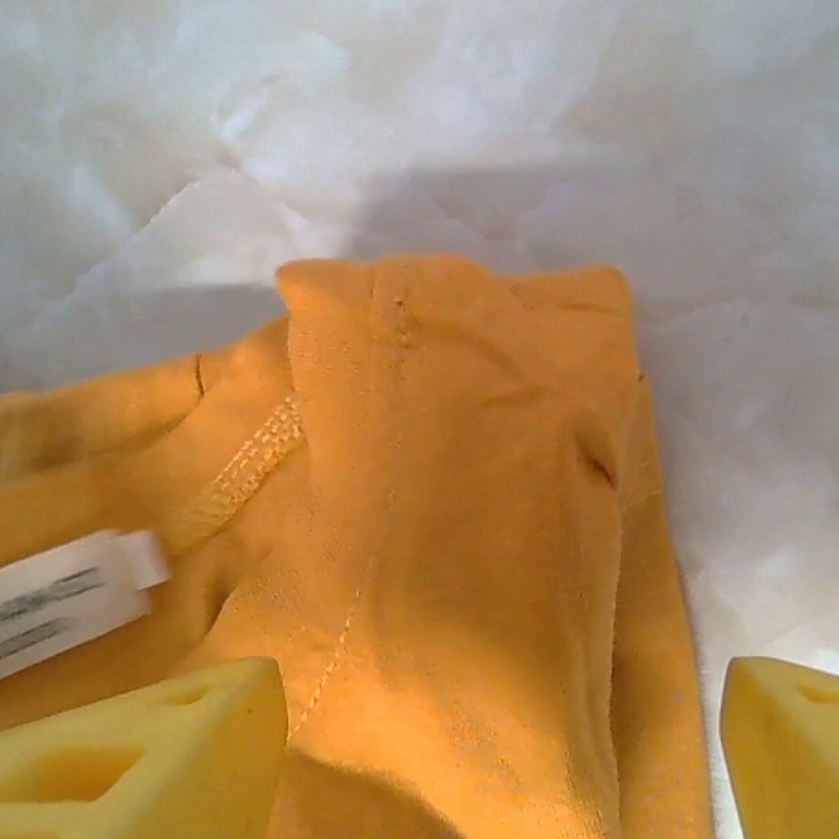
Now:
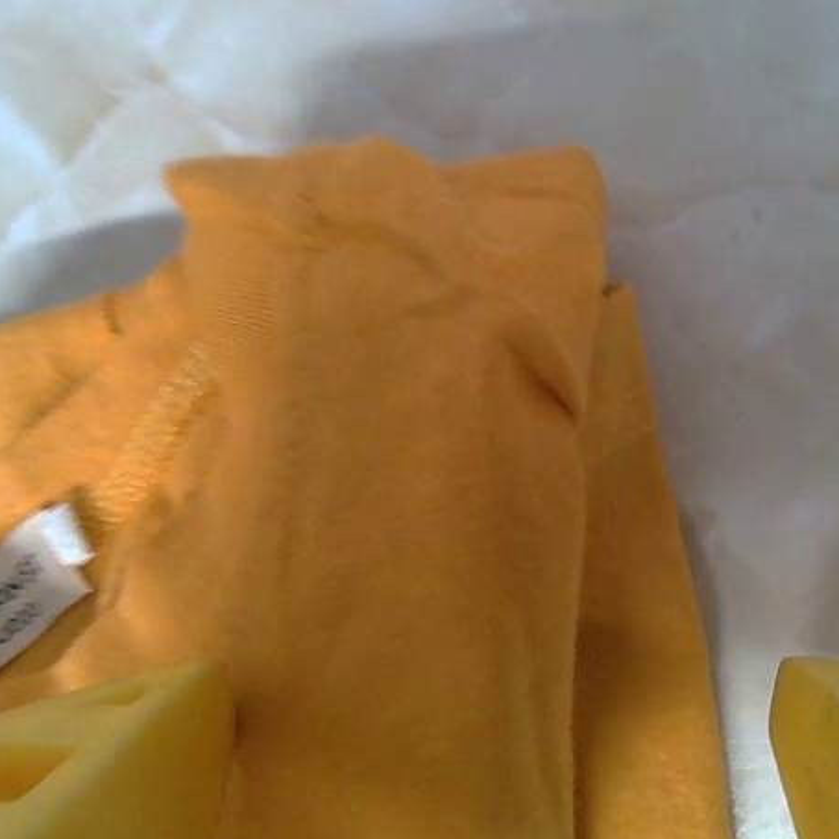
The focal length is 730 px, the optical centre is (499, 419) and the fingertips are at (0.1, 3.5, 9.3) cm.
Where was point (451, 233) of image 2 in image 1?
[526, 343]
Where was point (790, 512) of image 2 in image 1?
[762, 564]
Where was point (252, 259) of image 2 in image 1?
[349, 349]
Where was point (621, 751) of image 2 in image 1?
[625, 761]
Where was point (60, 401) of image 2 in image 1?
[145, 444]
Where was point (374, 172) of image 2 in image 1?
[456, 285]
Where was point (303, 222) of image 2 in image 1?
[397, 322]
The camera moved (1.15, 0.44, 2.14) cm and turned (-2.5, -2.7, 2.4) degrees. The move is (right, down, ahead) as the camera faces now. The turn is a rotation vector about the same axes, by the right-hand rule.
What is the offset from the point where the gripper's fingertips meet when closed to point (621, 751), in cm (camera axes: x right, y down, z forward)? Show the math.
Same point in image 1: (625, 761)
Lens distortion: small
Without the rotation = (625, 761) rotated by (2.5, 2.7, -2.4) degrees = (671, 720)
Disparity in x = 671 - 621 = 50 px
Pixels from centre = 671 - 499 = 172 px
Depth = (focal length * move right - pixels from centre * move ahead) / disparity = (730 * 1.15 - 172 * 2.14) / 50 = (839.5 - 368.08) / 50 = 471.42 / 50 = 9.4 cm
Right of the camera = (x - centre x) * depth / focal length = (621 - 499) * 9.4 / 730 = 1.6 cm
Down from the camera = (y - centre y) * depth / focal length = (751 - 419) * 9.4 / 730 = 4.3 cm
From the fingertips = (right, down, depth) - fingertips = (1.6, 4.3, 9.4) - (0.1, 3.5, 9.3) = (1.5, 0.8, 0.1) cm
If I closed now, would that point be between the fingertips? yes
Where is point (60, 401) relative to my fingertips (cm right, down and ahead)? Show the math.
Same point in image 1: (145, 444)
Lens distortion: small
Without the rotation = (145, 444) rotated by (2.5, 2.7, -2.4) degrees = (188, 426)
Disparity in x = 188 - 60 = 128 px
Pixels from centre = 188 - 499 = -311 px
Depth = (focal length * move right - pixels from centre * move ahead) / disparity = (730 * 1.15 - (-311) * 2.14) / 128 = (839.5 - (-665.54)) / 128 = 1505.04 / 128 = 11.8 cm
Right of the camera = (x - centre x) * depth / focal length = (60 - 499) * 11.8 / 730 = -7.1 cm
Down from the camera = (y - centre y) * depth / focal length = (401 - 419) * 11.8 / 730 = -0.3 cm
From the fingertips = (right, down, depth) - fingertips = (-7.1, -0.3, 11.8) - (0.1, 3.5, 9.3) = (-7.2, -3.8, 2.5) cm
If I closed now, would that point be between the fingertips? no
